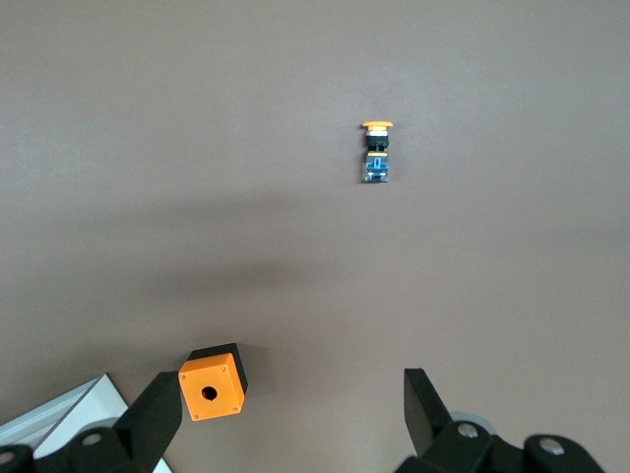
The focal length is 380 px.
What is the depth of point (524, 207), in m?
0.532
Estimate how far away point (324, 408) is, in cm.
60.3
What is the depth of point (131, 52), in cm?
49.1
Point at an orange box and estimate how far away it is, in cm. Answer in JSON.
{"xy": [213, 381], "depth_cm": 52.4}
